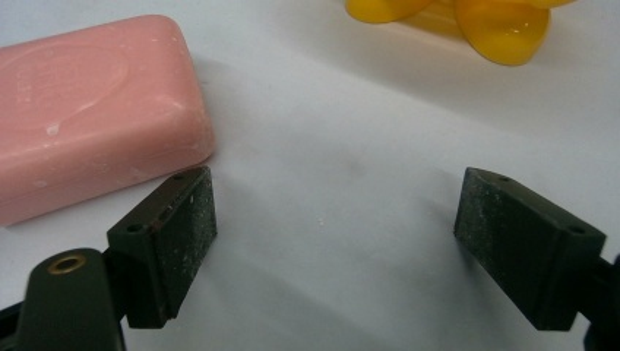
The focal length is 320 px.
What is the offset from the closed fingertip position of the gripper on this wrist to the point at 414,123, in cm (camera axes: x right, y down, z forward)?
(3.1, -2.6, 0.9)

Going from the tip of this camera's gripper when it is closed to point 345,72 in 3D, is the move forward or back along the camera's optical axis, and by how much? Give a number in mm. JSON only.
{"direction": "forward", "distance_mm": 21}

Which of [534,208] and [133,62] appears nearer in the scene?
[534,208]

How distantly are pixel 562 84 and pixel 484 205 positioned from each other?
9.2 centimetres

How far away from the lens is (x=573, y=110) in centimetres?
12.4

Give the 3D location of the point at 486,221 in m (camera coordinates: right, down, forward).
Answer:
(0.043, 0.011, 0.078)

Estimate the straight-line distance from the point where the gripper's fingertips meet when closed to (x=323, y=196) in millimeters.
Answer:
7

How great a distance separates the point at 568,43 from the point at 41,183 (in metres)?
0.207

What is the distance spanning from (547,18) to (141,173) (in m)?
0.162

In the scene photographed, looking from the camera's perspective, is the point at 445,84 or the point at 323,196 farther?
the point at 445,84

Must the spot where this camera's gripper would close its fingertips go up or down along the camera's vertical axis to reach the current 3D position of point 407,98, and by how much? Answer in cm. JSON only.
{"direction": "up", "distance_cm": 3.7}

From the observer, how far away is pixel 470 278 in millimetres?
95

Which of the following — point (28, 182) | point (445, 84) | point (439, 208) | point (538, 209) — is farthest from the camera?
point (445, 84)

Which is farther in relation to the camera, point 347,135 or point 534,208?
point 347,135

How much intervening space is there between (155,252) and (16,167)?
2.14 inches

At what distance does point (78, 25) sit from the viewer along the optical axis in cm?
14.8

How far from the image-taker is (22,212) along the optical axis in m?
0.093

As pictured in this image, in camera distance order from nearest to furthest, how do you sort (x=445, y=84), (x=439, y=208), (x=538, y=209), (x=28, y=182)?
(x=538, y=209) → (x=28, y=182) → (x=439, y=208) → (x=445, y=84)

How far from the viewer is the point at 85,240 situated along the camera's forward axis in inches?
3.94

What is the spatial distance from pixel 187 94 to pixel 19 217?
0.062 metres

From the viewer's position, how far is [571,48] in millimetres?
140

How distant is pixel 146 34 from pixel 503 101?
0.437 ft

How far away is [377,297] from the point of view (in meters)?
0.092

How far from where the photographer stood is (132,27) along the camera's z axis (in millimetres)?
104

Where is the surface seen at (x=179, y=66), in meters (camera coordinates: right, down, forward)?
(-0.041, -0.034, 0.098)

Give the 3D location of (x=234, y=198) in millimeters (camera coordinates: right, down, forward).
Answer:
(-25, 8, 107)

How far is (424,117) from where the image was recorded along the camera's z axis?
0.122 meters
